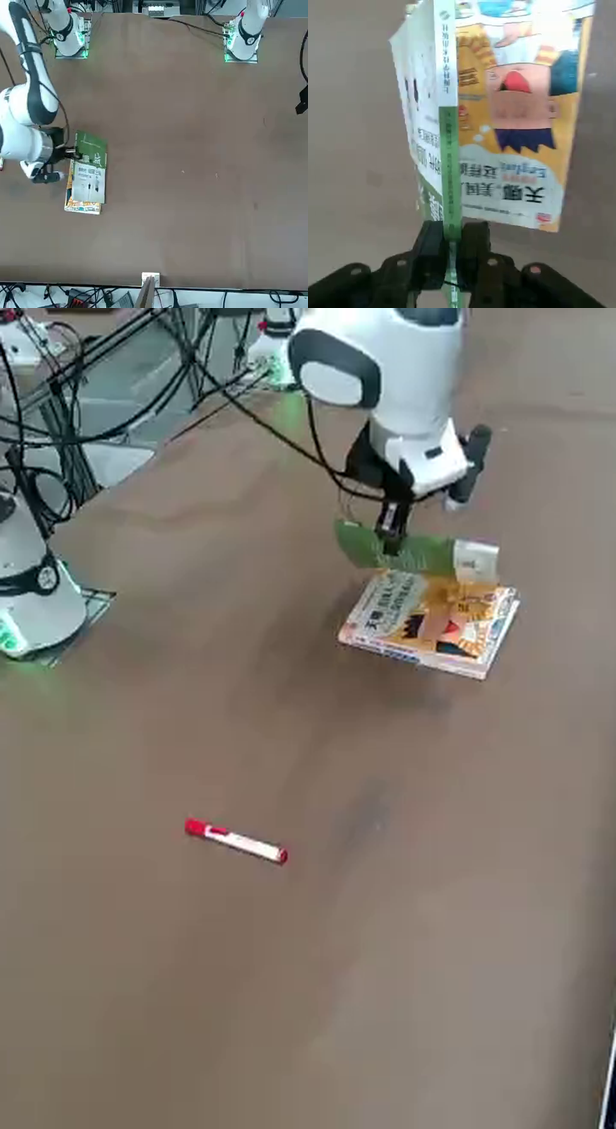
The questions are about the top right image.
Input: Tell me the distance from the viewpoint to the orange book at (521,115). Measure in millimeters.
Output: 250 mm
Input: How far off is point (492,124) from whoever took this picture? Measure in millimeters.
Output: 261 mm
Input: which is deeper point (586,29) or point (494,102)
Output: point (494,102)
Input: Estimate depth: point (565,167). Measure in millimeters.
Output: 251 mm
